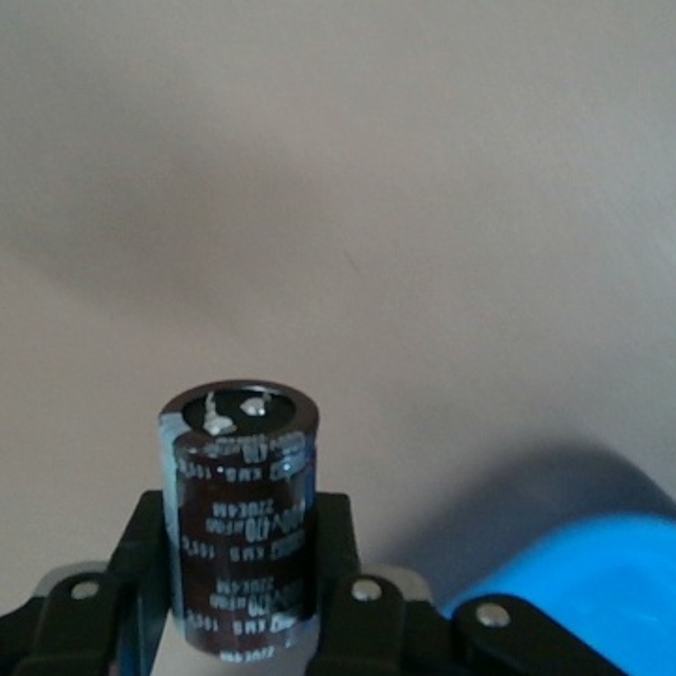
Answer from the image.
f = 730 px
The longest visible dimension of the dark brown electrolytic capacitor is 5.3 centimetres.
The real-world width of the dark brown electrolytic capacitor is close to 2.8 centimetres.
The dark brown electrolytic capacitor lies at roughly 12.7 centimetres from the camera.
